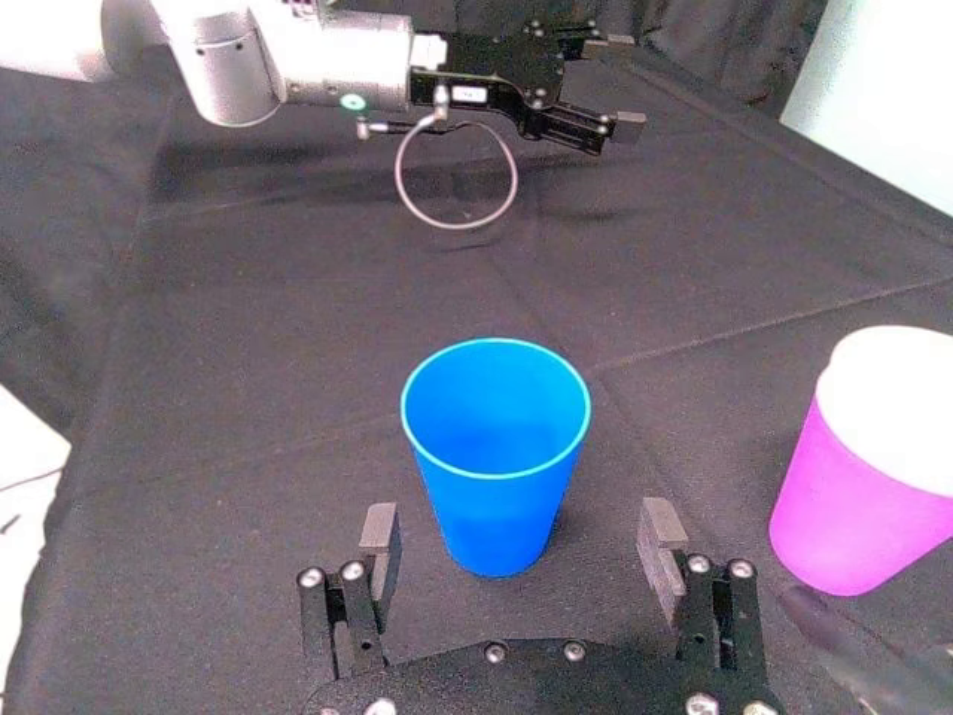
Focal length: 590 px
> Find the true width of the blue cup at column 495, row 455. Answer in cm. Number only.
6
> How long would the blue cup at column 495, row 455 be if I held it up to a ruler in cm? Number only.
9
> Which is closer to where the photo was taken from, the purple cup at column 862, row 514 or the blue cup at column 495, row 455?
purple cup
